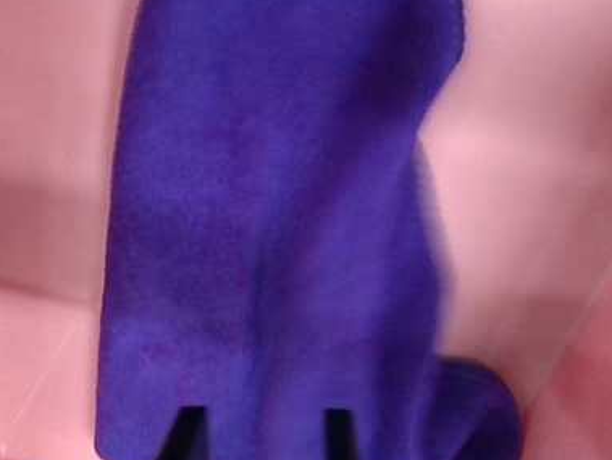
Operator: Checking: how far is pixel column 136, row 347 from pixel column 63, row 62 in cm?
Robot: 10.5 centimeters
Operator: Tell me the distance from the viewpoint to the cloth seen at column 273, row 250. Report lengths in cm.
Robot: 20.4 centimeters
